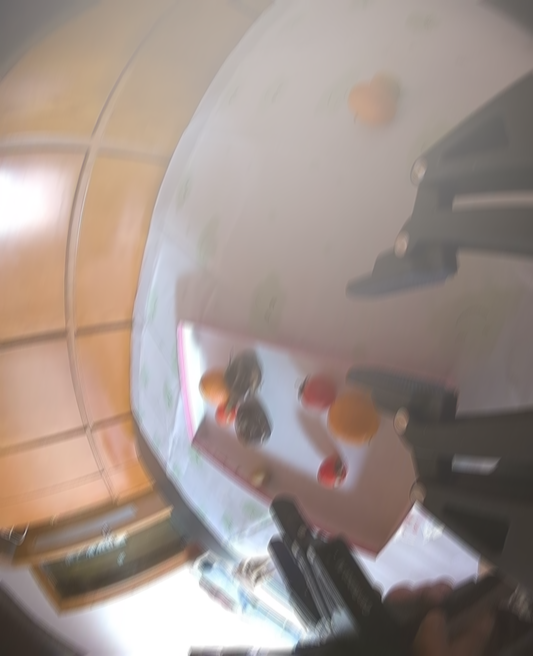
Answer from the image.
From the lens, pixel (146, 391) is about 50.5cm away.
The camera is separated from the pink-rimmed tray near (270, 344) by 20.8cm.
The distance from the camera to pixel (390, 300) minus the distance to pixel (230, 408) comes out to -10.2cm.
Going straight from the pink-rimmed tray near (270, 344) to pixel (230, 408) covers 10.9cm.
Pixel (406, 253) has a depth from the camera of 7.5cm.
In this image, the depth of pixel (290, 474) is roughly 24.9cm.
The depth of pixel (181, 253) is 32.8cm.
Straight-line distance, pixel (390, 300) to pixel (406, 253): 9.9cm.
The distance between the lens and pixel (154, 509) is 151.4cm.
